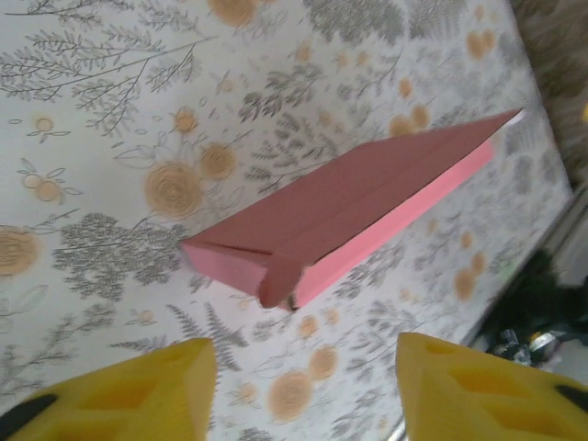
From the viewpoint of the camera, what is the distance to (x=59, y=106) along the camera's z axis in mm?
230

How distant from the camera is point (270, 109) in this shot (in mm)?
314

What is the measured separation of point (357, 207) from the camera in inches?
7.19

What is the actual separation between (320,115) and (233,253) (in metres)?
0.200

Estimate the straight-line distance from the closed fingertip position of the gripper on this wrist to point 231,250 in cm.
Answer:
11.0

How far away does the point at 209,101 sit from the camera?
0.933 ft

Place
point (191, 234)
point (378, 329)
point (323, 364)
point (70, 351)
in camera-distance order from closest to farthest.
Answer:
point (70, 351) < point (191, 234) < point (323, 364) < point (378, 329)

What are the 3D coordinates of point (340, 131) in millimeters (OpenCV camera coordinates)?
(43, -88, 354)

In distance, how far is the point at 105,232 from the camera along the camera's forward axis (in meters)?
0.239

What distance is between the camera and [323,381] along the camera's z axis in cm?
32.2

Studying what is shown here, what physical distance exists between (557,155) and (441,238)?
0.353 metres

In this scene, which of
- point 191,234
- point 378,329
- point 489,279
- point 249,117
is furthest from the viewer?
point 489,279

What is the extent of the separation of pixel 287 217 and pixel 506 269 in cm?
41.6

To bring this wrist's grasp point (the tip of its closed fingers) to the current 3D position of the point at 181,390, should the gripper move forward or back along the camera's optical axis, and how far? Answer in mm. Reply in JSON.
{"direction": "back", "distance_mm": 23}

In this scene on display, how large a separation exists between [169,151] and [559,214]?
63.0cm

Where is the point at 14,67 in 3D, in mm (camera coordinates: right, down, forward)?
(-175, -95, 219)

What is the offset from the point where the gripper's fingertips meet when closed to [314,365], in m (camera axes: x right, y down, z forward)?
(0.014, 0.094, 0.224)

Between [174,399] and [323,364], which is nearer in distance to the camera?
[174,399]

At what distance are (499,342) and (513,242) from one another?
144 millimetres

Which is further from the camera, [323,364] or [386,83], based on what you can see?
[386,83]

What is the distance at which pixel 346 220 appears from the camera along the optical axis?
6.69 inches

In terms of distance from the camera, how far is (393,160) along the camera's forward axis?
24.7 centimetres

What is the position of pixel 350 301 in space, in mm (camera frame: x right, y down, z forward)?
(51, 78, 344)

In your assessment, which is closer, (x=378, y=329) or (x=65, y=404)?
(x=65, y=404)

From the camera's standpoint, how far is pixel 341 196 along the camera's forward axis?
213 millimetres

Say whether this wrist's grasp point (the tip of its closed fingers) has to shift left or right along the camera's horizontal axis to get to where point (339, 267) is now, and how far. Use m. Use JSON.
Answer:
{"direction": "right", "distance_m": 0.019}

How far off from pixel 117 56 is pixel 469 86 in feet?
1.421
